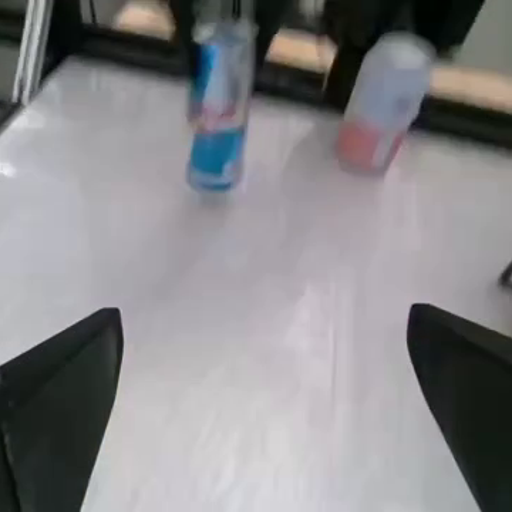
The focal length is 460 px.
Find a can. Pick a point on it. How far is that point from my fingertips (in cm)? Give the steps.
Where the fingertips would meet: pixel (268, 333), depth: about 10.9 cm
Can: pixel (393, 77), depth: about 41.6 cm
Forward = object depth - fingertip depth = 41.6 - 10.9 = 30.7 cm
Right of the fingertips: about 14.3 cm
Down from the fingertips: about -17.9 cm
Distance = sqrt(forward^2 + right^2 + down^2) = sqrt(30.7^2 + 14.3^2 + (-17.9)^2) = 38.3 cm
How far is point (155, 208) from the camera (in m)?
0.436
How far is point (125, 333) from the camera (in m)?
0.350
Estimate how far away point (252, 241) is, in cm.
42.1
